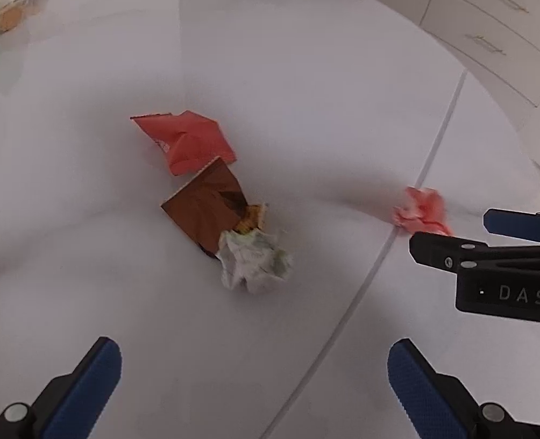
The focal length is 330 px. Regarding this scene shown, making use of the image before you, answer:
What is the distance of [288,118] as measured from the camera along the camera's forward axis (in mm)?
279

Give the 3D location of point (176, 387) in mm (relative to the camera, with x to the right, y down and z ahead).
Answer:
(-51, 90, 159)

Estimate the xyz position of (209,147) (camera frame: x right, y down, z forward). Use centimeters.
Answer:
(-4.1, -5.0, 22.2)

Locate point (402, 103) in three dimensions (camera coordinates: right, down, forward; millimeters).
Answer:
(140, -126, 320)

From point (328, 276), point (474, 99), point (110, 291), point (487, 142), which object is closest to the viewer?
point (110, 291)

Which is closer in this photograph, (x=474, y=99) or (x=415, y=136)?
(x=415, y=136)

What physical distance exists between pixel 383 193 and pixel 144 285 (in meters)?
0.184

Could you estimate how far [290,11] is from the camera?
1.369 feet

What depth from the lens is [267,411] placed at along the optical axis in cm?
15.8

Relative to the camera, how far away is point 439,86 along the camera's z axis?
1.175ft

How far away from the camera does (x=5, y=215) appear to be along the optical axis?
19.8 cm

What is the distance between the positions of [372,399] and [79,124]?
31.0 centimetres

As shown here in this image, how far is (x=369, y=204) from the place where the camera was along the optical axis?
240 millimetres

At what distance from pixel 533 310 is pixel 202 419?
0.165m

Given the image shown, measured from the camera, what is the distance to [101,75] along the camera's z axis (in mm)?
294

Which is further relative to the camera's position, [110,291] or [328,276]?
[328,276]

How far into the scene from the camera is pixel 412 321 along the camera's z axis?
0.636 ft

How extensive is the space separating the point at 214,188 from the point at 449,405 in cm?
18.0

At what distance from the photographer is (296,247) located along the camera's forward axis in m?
0.213

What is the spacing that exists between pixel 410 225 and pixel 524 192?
189 mm

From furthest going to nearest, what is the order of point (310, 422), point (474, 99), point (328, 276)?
point (474, 99)
point (328, 276)
point (310, 422)

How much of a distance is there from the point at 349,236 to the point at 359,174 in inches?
2.35

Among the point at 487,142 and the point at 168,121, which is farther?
the point at 487,142
